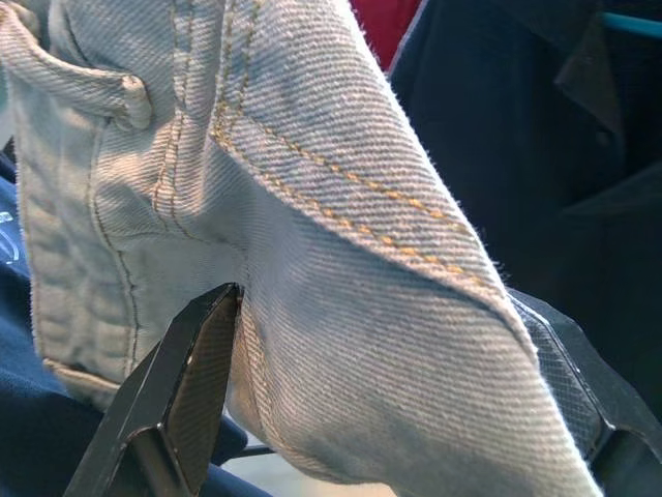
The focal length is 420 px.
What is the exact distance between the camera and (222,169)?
81 millimetres

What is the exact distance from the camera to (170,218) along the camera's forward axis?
0.309ft

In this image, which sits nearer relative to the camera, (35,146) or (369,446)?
(369,446)

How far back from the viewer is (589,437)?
0.06 meters

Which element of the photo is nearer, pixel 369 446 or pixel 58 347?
pixel 369 446

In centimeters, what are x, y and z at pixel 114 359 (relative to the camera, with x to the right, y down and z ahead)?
(-6.5, 3.4, 12.6)

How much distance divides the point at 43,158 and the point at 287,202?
0.07m

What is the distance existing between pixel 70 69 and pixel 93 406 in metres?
0.11

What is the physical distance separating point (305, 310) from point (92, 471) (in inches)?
1.54

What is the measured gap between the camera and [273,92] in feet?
0.22

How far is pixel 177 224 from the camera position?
0.10m

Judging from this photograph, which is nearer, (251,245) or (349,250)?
(349,250)

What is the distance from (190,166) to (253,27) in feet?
0.11

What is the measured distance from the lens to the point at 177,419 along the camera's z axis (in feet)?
0.23

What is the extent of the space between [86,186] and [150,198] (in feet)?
0.06

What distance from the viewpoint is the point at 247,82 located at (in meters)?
0.07

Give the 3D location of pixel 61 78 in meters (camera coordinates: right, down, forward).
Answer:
(-0.057, -0.035, 0.087)

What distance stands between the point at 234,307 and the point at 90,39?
6.4 centimetres

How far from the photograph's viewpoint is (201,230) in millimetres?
96

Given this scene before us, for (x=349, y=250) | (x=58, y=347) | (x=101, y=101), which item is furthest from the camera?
(x=58, y=347)

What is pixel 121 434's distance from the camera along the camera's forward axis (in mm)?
64

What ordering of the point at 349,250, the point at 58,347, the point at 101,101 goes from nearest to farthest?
the point at 349,250 → the point at 101,101 → the point at 58,347

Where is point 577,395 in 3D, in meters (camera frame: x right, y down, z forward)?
(0.039, 0.024, 0.066)
